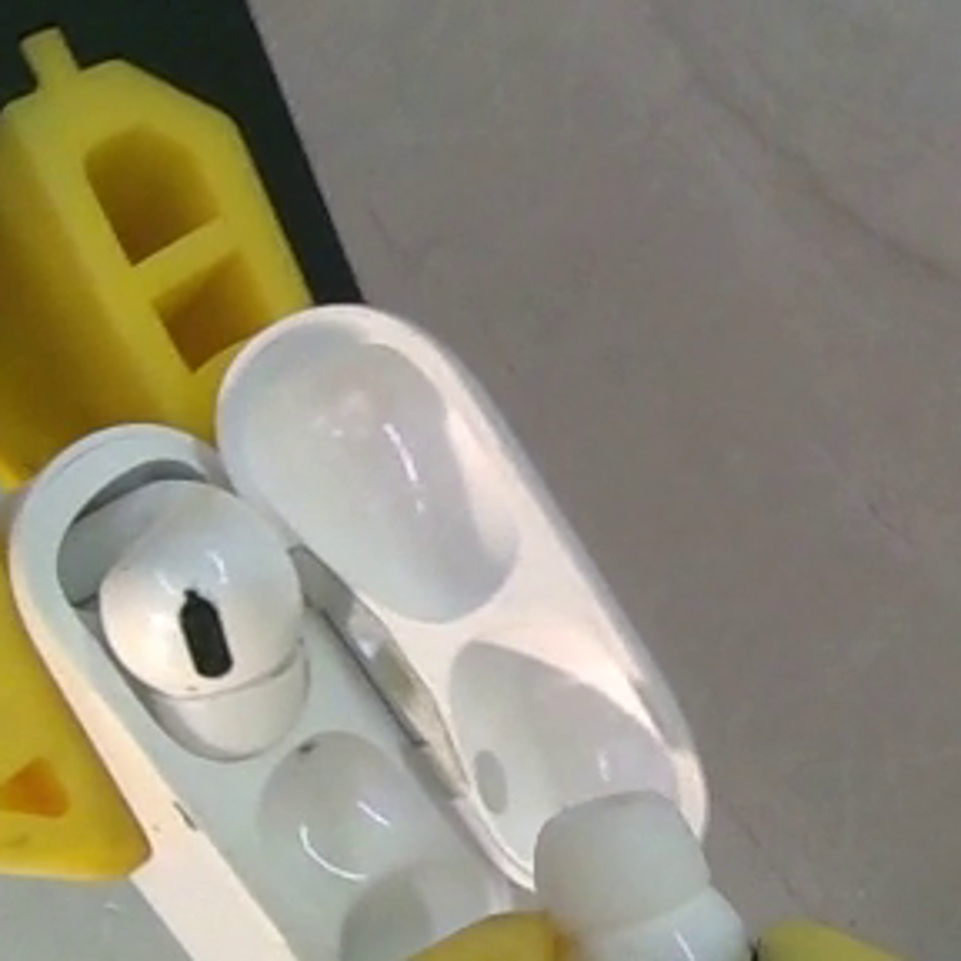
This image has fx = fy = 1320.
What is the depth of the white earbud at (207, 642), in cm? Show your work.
Actual size ≈ 2.2 cm
Edges: (176, 480), (229, 755)
Apparent size = √((229 - 176)² + (755 - 480)²) = 280 px
Depth = focal length · actual size / apparent size = 1320 · 2.2 / 280 = 10.4 cm
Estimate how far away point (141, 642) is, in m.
0.098
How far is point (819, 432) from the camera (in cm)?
34.7
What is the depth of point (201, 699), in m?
0.101
